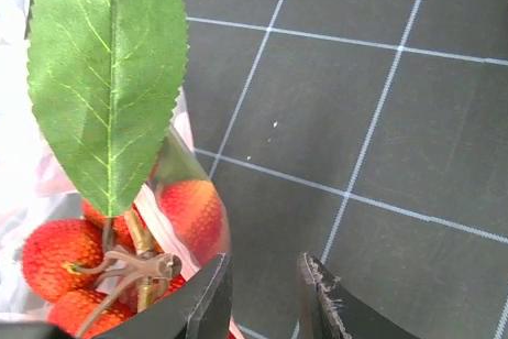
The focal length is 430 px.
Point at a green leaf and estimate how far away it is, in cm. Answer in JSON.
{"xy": [107, 62], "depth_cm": 12.0}
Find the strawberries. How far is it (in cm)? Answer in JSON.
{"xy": [61, 250], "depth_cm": 17.2}
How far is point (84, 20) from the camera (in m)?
0.115
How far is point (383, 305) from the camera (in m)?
0.262
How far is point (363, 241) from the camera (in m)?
0.274
